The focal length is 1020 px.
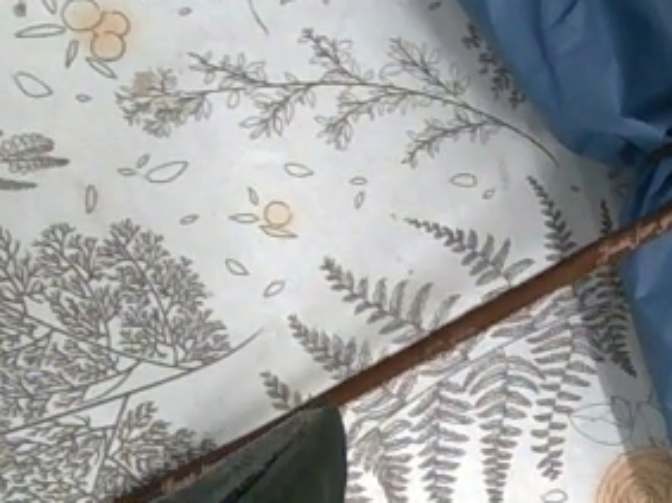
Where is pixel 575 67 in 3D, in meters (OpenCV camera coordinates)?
(0.065, -0.050, 0.273)

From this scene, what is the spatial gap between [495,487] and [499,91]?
127mm

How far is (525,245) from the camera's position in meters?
0.33

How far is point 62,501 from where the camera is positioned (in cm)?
29.2

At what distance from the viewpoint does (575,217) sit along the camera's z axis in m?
0.33

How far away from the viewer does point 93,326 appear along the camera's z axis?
0.29 meters

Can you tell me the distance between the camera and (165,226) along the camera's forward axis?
0.30m

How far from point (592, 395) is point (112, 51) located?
0.18 meters

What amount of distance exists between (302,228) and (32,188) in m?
0.07

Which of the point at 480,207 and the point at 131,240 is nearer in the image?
the point at 131,240

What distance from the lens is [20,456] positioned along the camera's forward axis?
29.0 centimetres

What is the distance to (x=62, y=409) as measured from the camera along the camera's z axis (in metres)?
0.29

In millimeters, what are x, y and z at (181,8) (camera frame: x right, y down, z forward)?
(-40, -66, 299)

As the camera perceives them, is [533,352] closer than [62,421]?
No

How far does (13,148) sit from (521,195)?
145 millimetres

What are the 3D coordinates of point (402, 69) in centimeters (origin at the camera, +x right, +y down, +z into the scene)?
(2.1, -5.5, 31.5)

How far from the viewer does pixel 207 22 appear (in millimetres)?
300

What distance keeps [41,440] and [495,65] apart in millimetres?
170

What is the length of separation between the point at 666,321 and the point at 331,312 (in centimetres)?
10.0

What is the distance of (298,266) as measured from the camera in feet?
1.01
